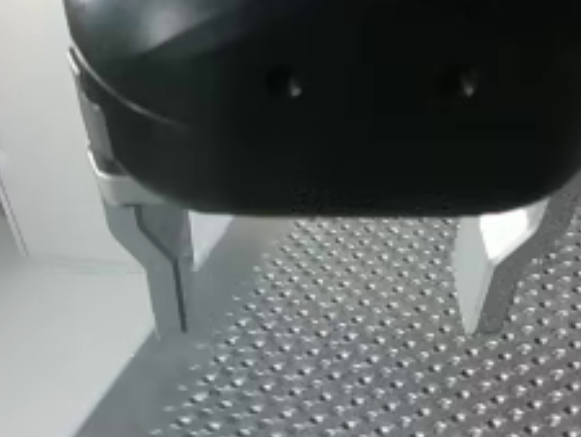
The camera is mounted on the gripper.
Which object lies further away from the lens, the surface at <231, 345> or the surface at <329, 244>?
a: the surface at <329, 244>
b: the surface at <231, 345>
a
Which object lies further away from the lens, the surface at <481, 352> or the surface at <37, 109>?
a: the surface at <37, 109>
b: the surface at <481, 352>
a
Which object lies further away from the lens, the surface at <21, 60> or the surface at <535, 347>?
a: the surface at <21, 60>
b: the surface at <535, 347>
a
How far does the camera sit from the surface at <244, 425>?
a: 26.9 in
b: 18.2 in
b
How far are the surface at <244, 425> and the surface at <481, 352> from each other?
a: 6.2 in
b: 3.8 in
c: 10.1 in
a
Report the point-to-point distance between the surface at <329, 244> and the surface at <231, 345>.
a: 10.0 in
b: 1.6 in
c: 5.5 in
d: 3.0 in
c
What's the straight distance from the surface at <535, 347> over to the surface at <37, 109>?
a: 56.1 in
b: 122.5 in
a
